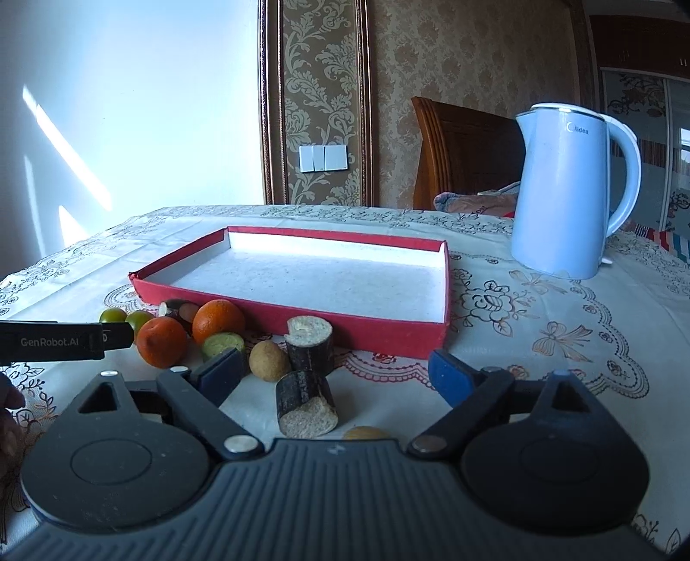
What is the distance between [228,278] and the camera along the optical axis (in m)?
0.38

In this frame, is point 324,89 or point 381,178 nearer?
point 324,89

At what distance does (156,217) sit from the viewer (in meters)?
0.71

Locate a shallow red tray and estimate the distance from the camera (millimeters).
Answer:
[370, 334], 232 millimeters

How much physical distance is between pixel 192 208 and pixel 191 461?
0.87 meters

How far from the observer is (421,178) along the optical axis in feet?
4.11

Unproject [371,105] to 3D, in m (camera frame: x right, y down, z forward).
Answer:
(0.135, -0.623, 1.069)

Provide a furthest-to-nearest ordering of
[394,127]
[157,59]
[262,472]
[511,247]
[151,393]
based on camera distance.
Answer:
[394,127], [157,59], [511,247], [151,393], [262,472]

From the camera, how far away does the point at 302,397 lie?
16.2 centimetres

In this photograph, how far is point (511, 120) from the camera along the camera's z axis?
143.9cm

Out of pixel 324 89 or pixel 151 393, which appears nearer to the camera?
pixel 151 393

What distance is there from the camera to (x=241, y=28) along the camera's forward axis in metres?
0.81

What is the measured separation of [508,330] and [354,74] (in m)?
1.07

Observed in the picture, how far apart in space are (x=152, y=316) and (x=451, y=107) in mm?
1420

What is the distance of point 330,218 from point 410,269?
0.28 m

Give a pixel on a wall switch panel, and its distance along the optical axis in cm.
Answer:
(324, 158), 105.3 cm

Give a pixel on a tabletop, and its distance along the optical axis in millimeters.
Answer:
(538, 340), 236 millimeters

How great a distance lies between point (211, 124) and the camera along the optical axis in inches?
35.69

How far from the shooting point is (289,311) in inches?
9.61

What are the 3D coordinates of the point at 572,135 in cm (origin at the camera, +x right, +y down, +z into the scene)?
(30.1, -17.5, 29.8)

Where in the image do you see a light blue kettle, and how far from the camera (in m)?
(565, 194), 0.329 m
